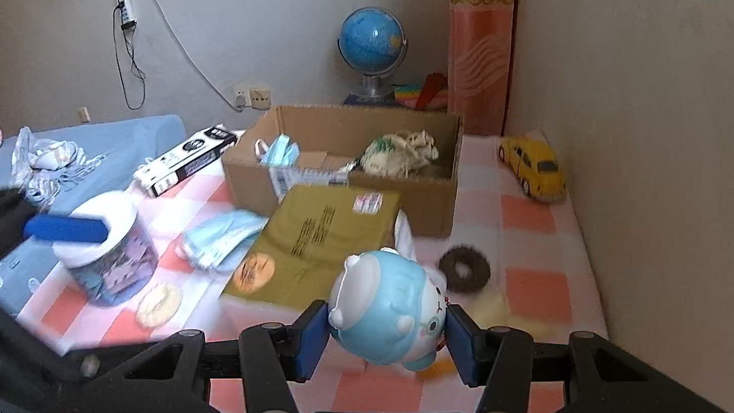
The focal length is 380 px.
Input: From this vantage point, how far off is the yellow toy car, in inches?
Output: 15.3 inches
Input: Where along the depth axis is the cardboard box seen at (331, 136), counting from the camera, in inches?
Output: 17.6 inches
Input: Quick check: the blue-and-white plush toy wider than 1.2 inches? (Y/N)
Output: Y
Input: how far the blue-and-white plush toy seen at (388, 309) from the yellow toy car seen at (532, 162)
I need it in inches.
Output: 12.6 inches
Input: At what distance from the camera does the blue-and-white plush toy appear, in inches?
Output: 4.9 inches
